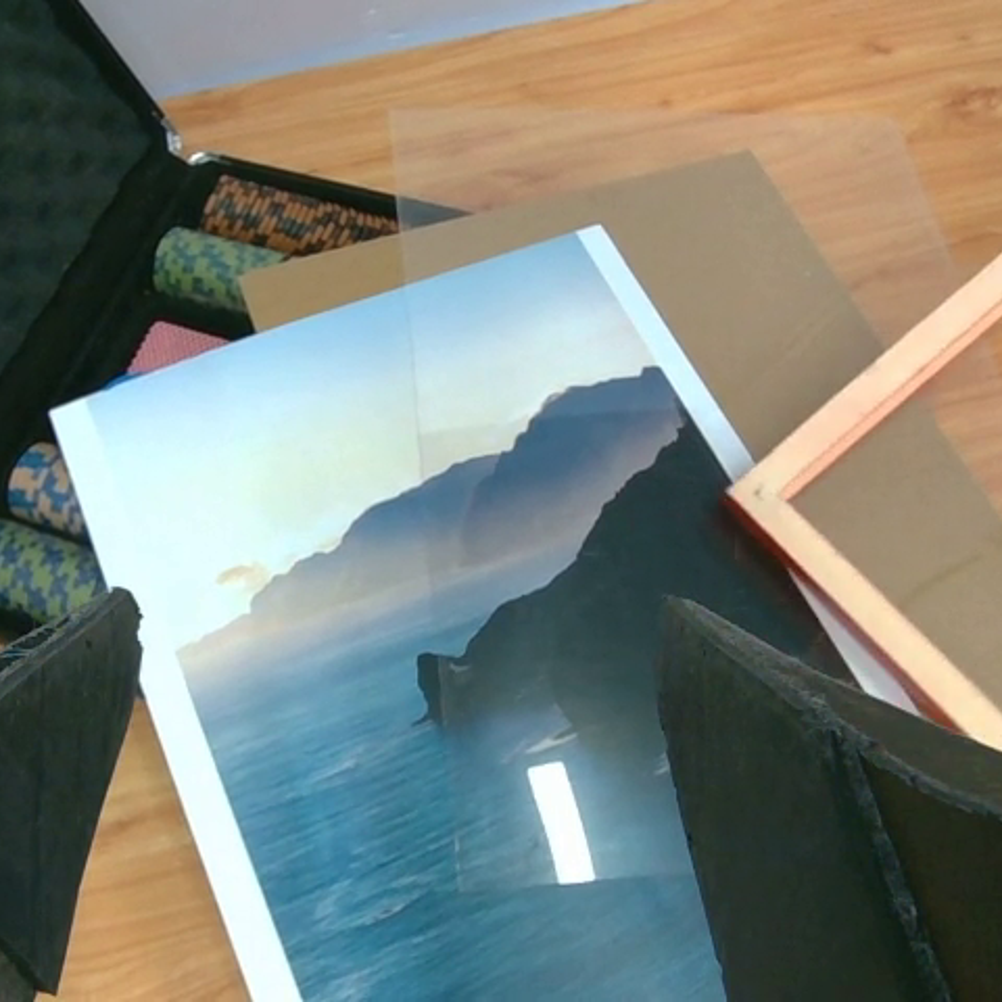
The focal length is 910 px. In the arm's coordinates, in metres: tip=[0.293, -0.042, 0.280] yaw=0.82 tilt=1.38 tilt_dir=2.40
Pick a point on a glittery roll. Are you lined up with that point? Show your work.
Glittery roll: pixel (282, 220)
Going straight down, the gripper lands at: (440, 832)
Error right in the image ~ -0.080 m
Error up in the image ~ 0.318 m
Image right, in the arm's axes = (cos(yaw), sin(yaw)) = (cos(0.82), sin(0.82)) = (0.682, 0.731)
Image up, in the arm's axes = (-sin(yaw), cos(yaw)) = (-0.731, 0.682)
Move = error right * image right + error up * image up = -0.080 * (0.682, 0.731) + 0.318 * (-0.731, 0.682) = (-0.287, 0.158) m
Target = tip + move = (0.293, -0.042) + (-0.287, 0.158) = (0.006, 0.116) m
Distance to move = sqrt((-0.287)**2 + 0.158**2) = 0.328 m
Lined up (within 0.02 m)? 0.328 >= 0.02, so no
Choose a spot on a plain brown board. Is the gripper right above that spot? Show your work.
Plain brown board: pixel (750, 297)
Going straight down, the gripper lands at: (440, 832)
Error right in the image ~ 0.167 m
Error up in the image ~ 0.265 m
Image right, in the arm's axes = (cos(yaw), sin(yaw)) = (cos(0.82), sin(0.82)) = (0.682, 0.731)
Image up, in the arm's axes = (-sin(yaw), cos(yaw)) = (-0.731, 0.682)
Move = error right * image right + error up * image up = 0.167 * (0.682, 0.731) + 0.265 * (-0.731, 0.682) = (-0.080, 0.303) m
Target = tip + move = (0.293, -0.042) + (-0.080, 0.303) = (0.213, 0.261) m
Distance to move = sqrt((-0.080)**2 + 0.303**2) = 0.313 m
Lined up (within 0.02 m)? 0.313 >= 0.02, so no
